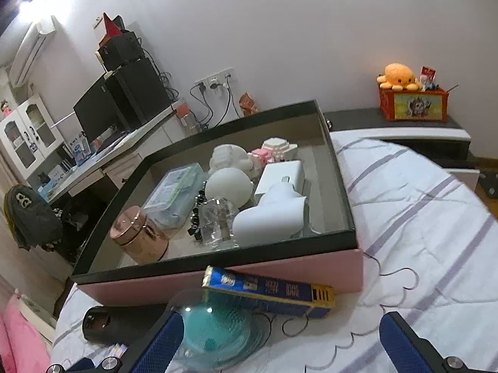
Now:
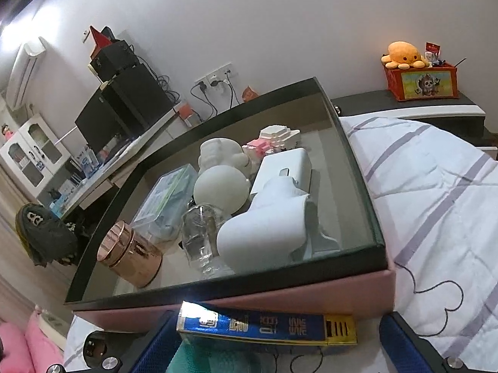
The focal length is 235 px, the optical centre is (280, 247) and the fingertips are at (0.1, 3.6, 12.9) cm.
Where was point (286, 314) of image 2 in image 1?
[284, 281]
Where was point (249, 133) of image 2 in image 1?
[251, 142]
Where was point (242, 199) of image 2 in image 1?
[247, 197]
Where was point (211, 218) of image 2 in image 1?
[223, 210]
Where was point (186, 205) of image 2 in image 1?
[194, 199]
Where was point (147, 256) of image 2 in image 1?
[155, 239]
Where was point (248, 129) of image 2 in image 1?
[250, 138]
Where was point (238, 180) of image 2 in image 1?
[245, 181]
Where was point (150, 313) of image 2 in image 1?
[163, 283]
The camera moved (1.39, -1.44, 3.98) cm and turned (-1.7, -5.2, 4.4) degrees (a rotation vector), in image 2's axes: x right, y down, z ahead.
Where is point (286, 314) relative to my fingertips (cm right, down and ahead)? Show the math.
Same point in image 1: (284, 281)
Lens distortion: small
With the camera's turn undone = (284, 281) rotated by (1.7, 5.2, -4.4) degrees = (308, 273)
Disparity in y = 273 - 314 = -41 px
Pixels from centre = 273 - 247 = 26 px
Depth = (focal length * move down - pixels from centre * move ahead) / disparity = (235 * (-1.44) - 26 * 3.98) / (-41) = (-338.4 - 103.48) / (-41) = -441.88 / (-41) = 10.8 cm
Right of the camera = (x - centre x) * depth / focal length = (286 - 280) * 10.8 / 235 = 0.3 cm
Down from the camera = (y - centre y) * depth / focal length = (314 - 247) * 10.8 / 235 = 3.1 cm
Offset = (right, down, depth) - fingertips = (0.3, 3.1, 10.8) - (0.1, 3.6, 12.9) = (0.2, -0.5, -2.1) cm
Is that point where the fingertips would close? yes
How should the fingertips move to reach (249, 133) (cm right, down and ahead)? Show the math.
Same point in image 1: (251, 142)
Lens distortion: noticeable, but triangulation still works here
With the camera's turn undone = (251, 142) rotated by (1.7, 5.2, -4.4) degrees = (264, 136)
Disparity in x = 264 - 249 = 15 px
Pixels from centre = 264 - 280 = -16 px
Depth = (focal length * move right - pixels from centre * move ahead) / disparity = (235 * 1.39 - (-16) * 3.98) / 15 = (326.65 - (-63.68)) / 15 = 390.33 / 15 = 26.0 cm
Right of the camera ≈ -3.8 cm
Down from the camera ≈ -13.8 cm
Offset = (right, down, depth) - fingertips = (-3.8, -13.8, 26.0) - (0.1, 3.6, 12.9) = (-3.9, -17.4, 13.1) cm
Is that point where the fingertips would close? no
